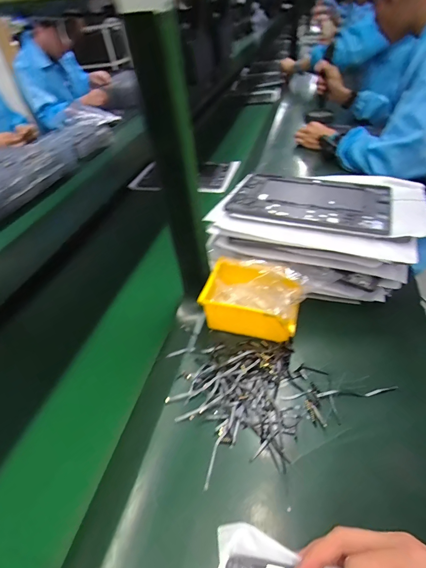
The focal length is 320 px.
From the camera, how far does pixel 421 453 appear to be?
373 millimetres

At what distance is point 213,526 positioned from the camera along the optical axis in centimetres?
31.9

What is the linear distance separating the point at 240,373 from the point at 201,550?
0.638ft

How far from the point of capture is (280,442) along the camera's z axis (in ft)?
1.25

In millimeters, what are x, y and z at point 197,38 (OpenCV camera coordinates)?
(-58, -929, 1206)

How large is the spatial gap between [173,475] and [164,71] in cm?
43.9

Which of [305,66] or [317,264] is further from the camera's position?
[305,66]

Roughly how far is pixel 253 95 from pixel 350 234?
1380 millimetres

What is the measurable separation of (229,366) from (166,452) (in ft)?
0.46

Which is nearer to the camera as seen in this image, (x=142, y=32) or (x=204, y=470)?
(x=142, y=32)

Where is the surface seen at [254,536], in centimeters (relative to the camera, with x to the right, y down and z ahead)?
(4.0, 24.1, 30.5)

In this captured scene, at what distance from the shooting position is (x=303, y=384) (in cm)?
43.4

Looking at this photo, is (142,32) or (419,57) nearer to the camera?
(142,32)

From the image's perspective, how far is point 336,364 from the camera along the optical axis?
447 mm

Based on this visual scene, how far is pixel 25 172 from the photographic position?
3.072ft

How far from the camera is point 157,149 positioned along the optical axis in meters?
0.40

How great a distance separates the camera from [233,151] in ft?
3.44

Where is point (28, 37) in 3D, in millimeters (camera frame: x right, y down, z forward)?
(-858, -1151, 1485)

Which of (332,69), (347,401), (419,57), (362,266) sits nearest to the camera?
(347,401)

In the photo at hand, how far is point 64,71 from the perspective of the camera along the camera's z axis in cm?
162.6

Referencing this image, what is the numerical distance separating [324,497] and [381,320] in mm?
272

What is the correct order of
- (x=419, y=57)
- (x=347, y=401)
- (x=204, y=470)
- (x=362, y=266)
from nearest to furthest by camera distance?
(x=204, y=470), (x=347, y=401), (x=362, y=266), (x=419, y=57)

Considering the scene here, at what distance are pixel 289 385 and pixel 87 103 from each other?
1474mm
